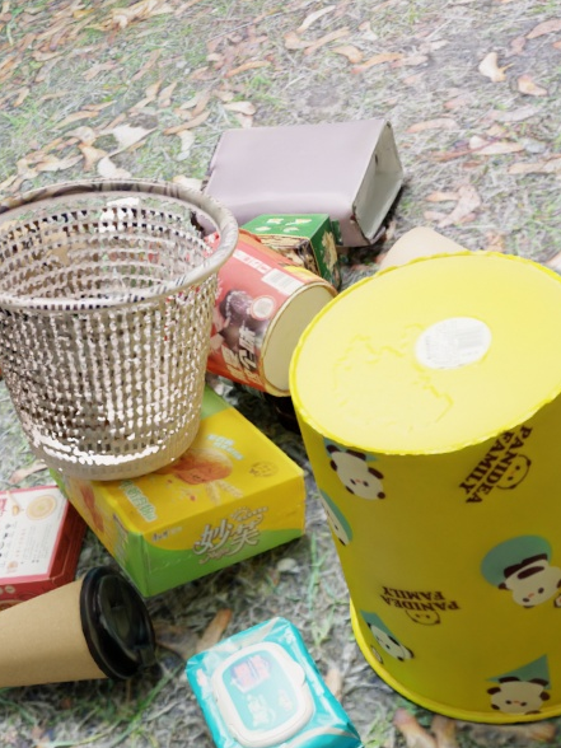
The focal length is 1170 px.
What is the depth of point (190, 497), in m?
0.984
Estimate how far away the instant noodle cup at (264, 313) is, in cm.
104.1
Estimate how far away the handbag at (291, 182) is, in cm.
125.8
